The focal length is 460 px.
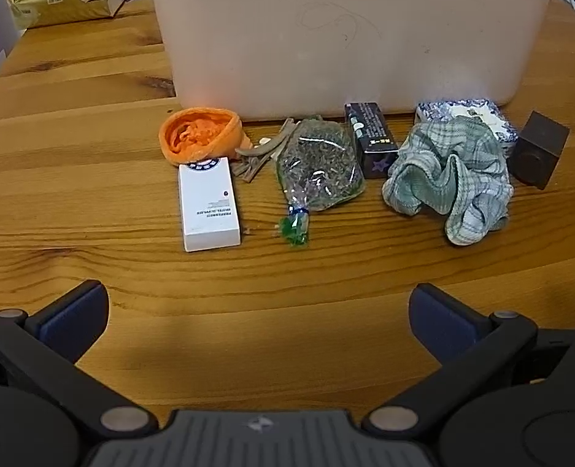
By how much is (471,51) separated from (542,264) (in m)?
0.146

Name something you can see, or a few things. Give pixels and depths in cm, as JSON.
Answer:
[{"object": "beige bin", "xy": [346, 34], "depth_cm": 25.3}, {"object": "white box", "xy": [209, 205], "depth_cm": 25.3}, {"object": "orange cloth", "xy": [199, 135], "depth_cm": 28.9}, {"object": "wooden table", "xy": [88, 119], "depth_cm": 32.9}, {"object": "dark small box", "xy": [370, 138], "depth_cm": 27.6}]

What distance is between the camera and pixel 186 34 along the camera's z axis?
25.0 centimetres

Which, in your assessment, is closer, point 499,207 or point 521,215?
point 499,207

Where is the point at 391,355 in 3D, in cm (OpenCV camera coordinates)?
(5.0, 5.9, 21.4)

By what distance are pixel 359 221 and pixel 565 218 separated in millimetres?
142

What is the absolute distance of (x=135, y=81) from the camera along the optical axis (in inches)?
14.20

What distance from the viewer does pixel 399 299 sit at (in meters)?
0.233

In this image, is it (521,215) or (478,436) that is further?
(521,215)

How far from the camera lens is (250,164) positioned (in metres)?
0.289

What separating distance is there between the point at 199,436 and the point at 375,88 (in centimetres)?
27.2

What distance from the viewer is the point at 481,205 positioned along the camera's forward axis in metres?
0.235

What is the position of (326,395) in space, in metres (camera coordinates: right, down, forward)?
(0.018, 0.075, 0.202)

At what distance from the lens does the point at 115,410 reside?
0.064m

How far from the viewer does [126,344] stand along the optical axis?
0.215 m

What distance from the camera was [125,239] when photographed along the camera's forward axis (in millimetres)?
257

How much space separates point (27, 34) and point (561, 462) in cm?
57.6

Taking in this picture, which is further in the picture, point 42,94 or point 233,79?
point 42,94
